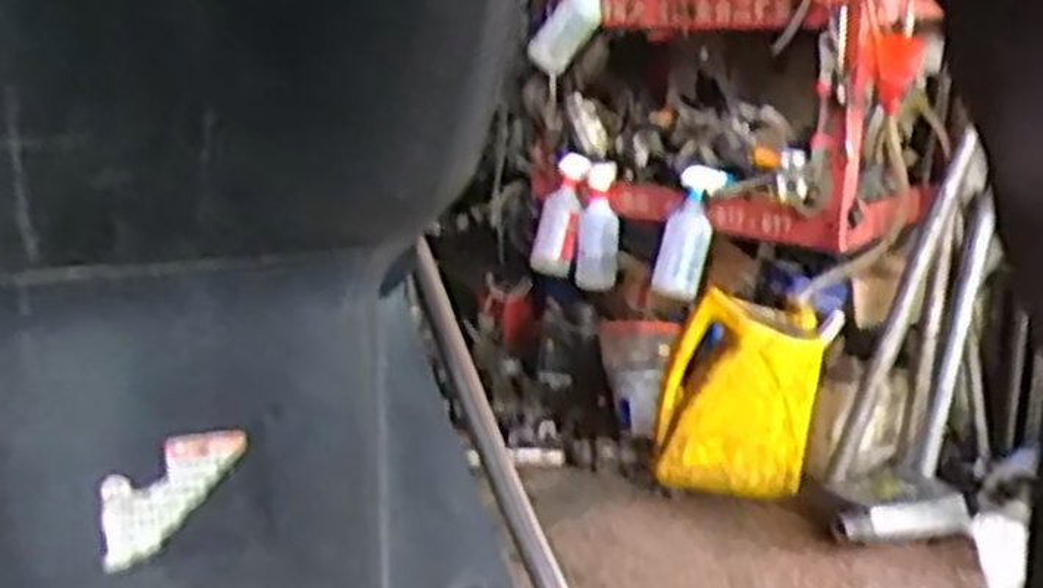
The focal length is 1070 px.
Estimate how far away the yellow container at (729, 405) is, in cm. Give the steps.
Opposite edges: (757, 305), (718, 493)
Actual size ≈ 29.3 cm
Apparent size = √((757 - 718)² + (493 - 305)²) = 192 px
Depth = focal length · actual size / apparent size = 1070 · 29.3 / 192 = 163.3 cm
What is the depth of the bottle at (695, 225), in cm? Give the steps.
Opposite edges: (708, 166), (669, 298)
Actual size ≈ 23.2 cm
Apparent size = √((708 - 669)² + (298 - 166)²) = 138 px
Depth = focal length · actual size / apparent size = 1070 · 23.2 / 138 = 179.9 cm
